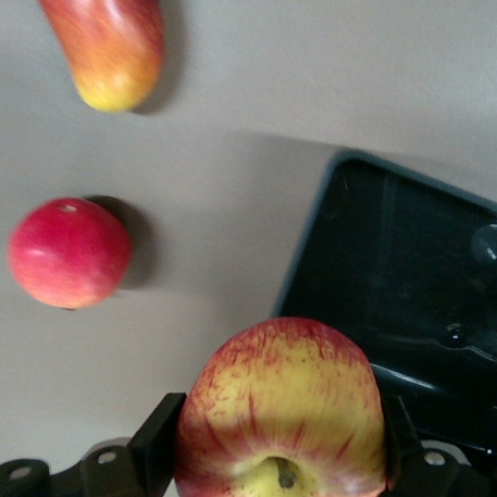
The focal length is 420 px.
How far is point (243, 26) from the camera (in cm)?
27.9
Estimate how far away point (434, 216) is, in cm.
32.3
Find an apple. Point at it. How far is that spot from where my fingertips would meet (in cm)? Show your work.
Where the fingertips would meet: at (282, 424), depth ≈ 16.4 cm
Apple: at (280, 443), depth ≈ 12.3 cm
Ahead = object depth − fingertip depth = 12.3 − 16.4 = -4.1 cm
Right of the fingertips ≈ 0.2 cm
Down from the fingertips ≈ -1.0 cm
Straight-line distance = √(ahead² + right² + down²) = √((-4.1)² + 0.2² + (-1.0)²) = 4.2 cm
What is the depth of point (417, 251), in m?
0.34
